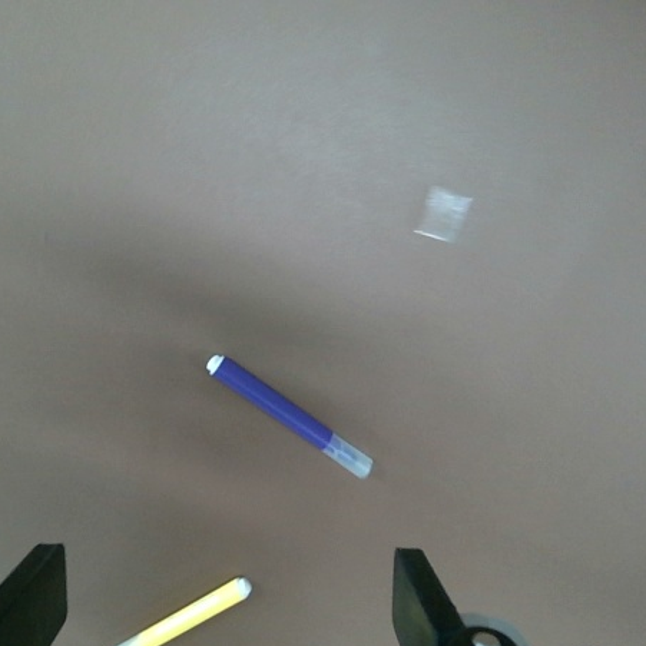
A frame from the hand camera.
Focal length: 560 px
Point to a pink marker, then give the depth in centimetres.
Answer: I can't spot any pink marker.
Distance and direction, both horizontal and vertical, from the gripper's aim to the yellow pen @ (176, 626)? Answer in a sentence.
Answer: The offset is 5.8cm to the left and 16.9cm down.
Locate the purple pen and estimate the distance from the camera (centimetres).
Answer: (288, 416), 37.7cm
